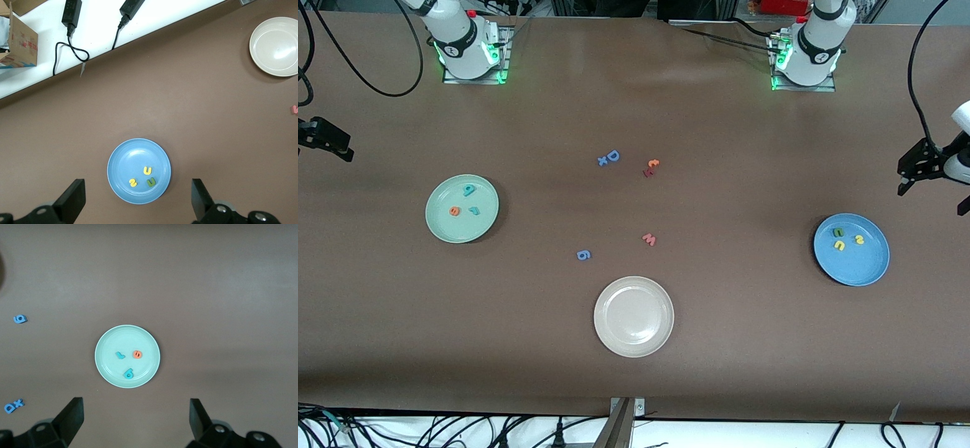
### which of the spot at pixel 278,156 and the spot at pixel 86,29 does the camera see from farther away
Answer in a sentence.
Checking the spot at pixel 278,156 against the spot at pixel 86,29, the farther from the camera turns out to be the spot at pixel 86,29.

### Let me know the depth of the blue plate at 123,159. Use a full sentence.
The distance from the camera to the blue plate at 123,159 comes out to 57.9 cm.

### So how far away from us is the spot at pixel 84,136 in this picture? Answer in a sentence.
The estimated depth of the spot at pixel 84,136 from the camera is 60.6 cm.

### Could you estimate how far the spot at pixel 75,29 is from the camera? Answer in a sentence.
Along the camera's viewing axis, the spot at pixel 75,29 is 66.4 cm out.

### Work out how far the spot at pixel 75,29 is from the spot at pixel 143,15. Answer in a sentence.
Going straight from the spot at pixel 75,29 to the spot at pixel 143,15 covers 25.8 cm.

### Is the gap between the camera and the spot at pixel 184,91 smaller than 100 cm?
Yes.

